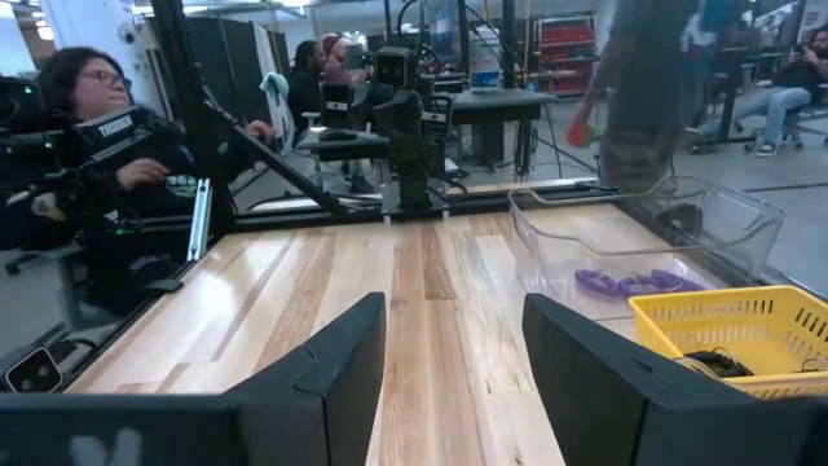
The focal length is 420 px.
How far to the left or right of where the gripper is pointing is the yellow tray seen at [763, 322] (cm)?

Just about 30.9cm to the right.

Tell me the along-axis distance from the gripper's tips to the yellow tray seen at [763, 322]. Use cm.

That'd be 23.5cm.

